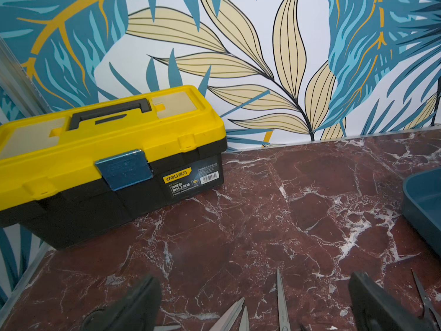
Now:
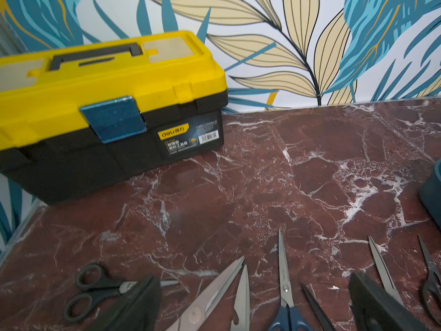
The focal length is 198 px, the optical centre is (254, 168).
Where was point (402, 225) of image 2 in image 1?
[396, 259]
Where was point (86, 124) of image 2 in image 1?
[99, 176]
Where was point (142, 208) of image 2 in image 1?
[146, 250]
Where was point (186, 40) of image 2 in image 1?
[190, 94]
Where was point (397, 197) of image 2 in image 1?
[389, 231]
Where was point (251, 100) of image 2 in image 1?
[249, 139]
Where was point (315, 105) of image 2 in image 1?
[309, 141]
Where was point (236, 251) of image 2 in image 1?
[237, 292]
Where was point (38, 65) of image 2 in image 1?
[59, 124]
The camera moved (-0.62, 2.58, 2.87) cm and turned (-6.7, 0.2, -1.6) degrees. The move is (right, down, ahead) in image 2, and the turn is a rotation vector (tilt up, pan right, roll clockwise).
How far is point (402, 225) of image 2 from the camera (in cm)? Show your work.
In image 1: (396, 259)
Lens distortion: small, but non-square pixels can throw off triangulation
Depth by eye ≈ 33.3 cm
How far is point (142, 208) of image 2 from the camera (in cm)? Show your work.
In image 1: (146, 250)
Lens distortion: small, but non-square pixels can throw off triangulation
Depth by eye ≈ 34.6 cm
